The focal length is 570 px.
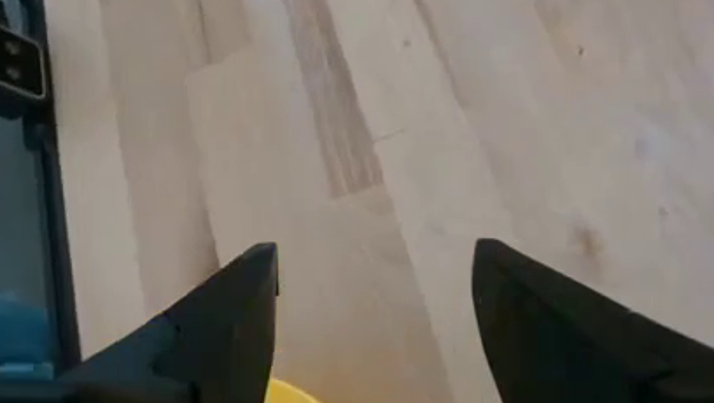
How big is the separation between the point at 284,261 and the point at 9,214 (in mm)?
1304

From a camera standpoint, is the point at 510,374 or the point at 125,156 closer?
the point at 510,374

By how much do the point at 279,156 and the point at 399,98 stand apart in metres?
0.068

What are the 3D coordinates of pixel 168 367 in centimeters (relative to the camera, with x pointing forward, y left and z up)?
(6.0, 2.0, -1.8)

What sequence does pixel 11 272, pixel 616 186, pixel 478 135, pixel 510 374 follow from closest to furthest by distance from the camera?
pixel 510 374 < pixel 616 186 < pixel 478 135 < pixel 11 272

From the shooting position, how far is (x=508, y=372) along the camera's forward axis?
0.093 m

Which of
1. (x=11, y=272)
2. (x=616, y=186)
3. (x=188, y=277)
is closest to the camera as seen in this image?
(x=616, y=186)

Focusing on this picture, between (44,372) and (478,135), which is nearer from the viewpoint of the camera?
(478,135)

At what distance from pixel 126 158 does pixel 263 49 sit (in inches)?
3.99

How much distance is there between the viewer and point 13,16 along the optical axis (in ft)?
1.172

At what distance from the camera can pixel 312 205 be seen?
0.283 m

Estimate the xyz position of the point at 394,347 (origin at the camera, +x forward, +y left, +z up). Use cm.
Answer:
(25.8, -1.6, -6.4)

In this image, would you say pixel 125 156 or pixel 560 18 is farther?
pixel 125 156

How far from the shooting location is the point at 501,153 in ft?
0.862

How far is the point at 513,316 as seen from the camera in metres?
0.090

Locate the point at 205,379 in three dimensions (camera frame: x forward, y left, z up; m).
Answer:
(0.062, 0.016, -0.019)

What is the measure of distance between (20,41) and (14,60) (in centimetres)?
1.6

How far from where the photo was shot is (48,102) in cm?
34.1

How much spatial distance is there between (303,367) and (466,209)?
104mm

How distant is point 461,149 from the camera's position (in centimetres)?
26.8

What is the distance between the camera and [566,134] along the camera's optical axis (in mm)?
256

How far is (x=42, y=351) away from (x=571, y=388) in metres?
0.328

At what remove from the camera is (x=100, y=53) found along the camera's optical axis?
1.123ft
